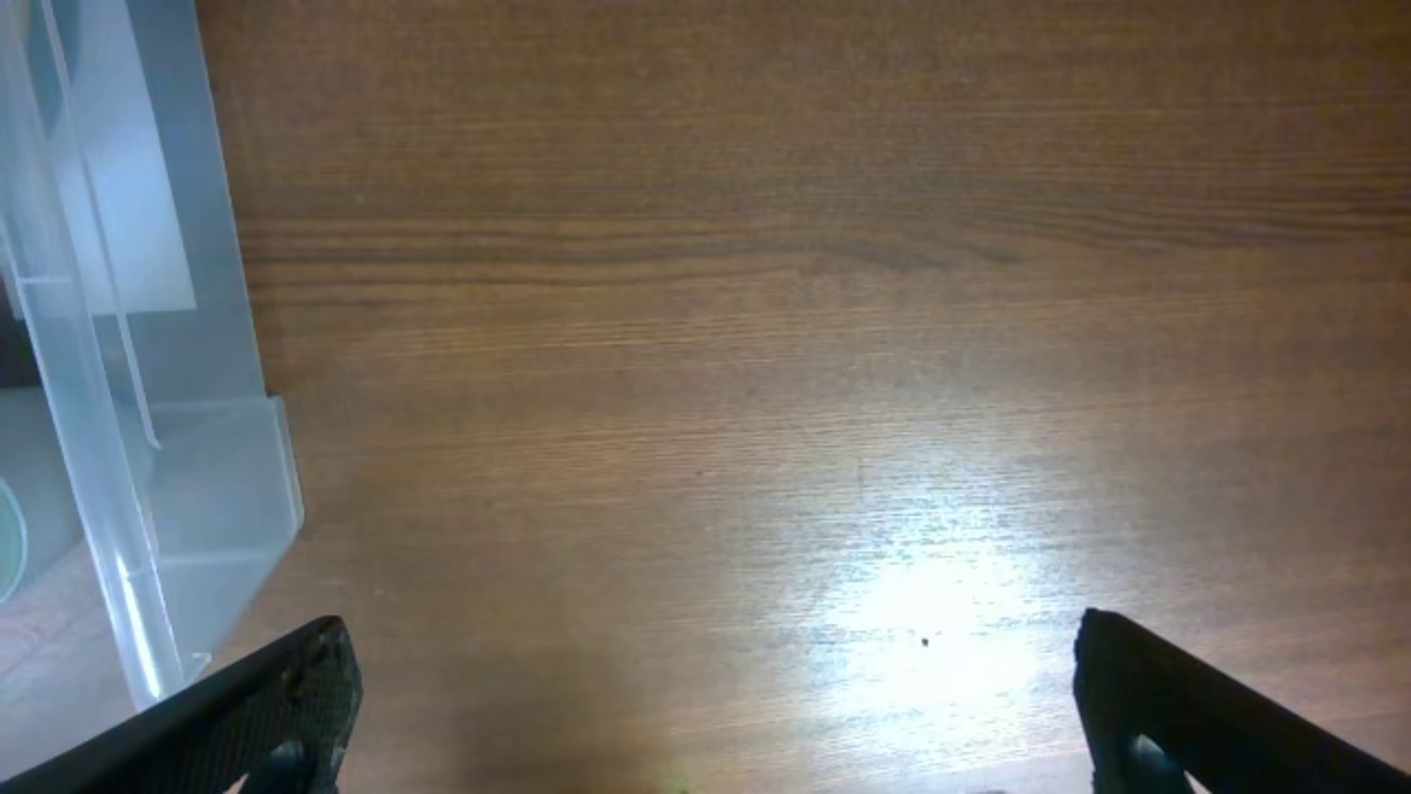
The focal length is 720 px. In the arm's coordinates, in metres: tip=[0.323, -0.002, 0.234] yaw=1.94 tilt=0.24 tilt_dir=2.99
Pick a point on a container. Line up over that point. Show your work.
Container: at (159, 263)
Where the gripper would land: (638, 354)
Error right in the picture ≈ -0.197 m
Error up in the picture ≈ 0.041 m
Picture right, in the arm's axes = (cos(yaw), sin(yaw)) = (cos(1.94), sin(1.94)) = (-0.361, 0.933)
Picture up, in the arm's axes = (-sin(yaw), cos(yaw)) = (-0.933, -0.361)
Move = error right * picture right + error up * picture up = -0.197 * (-0.361, 0.933) + 0.041 * (-0.933, -0.361) = (0.033, -0.199) m
Target = tip + move = (0.323, -0.002) + (0.033, -0.199) = (0.356, -0.201) m
Distance to move = sqrt(0.033^2 + (-0.199)^2) = 0.202 m
Lined up before moving (within 0.02 m)? 0.202 >= 0.02, so no
